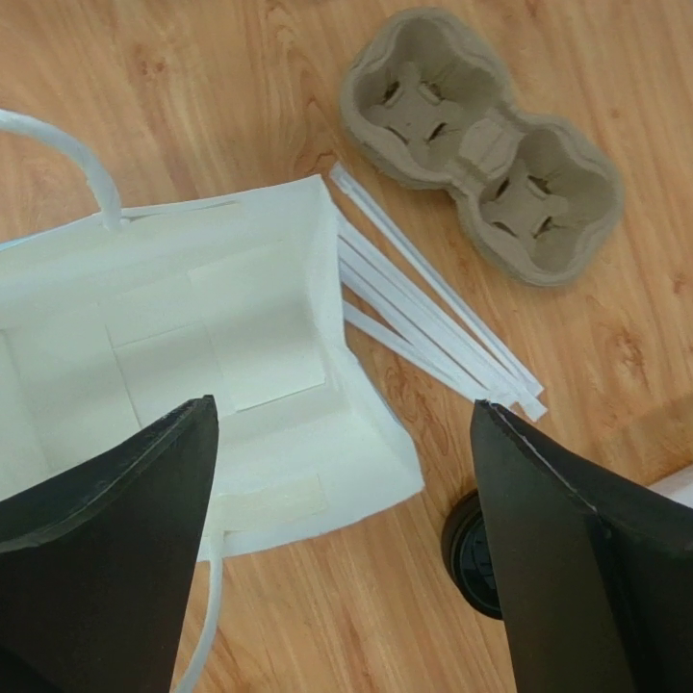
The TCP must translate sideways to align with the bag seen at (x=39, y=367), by 20.7 centimetres left.
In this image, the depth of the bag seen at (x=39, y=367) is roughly 41.8 centimetres.
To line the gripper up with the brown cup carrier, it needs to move 7.0 centimetres right.
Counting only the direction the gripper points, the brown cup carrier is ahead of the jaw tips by 32.9 centimetres.
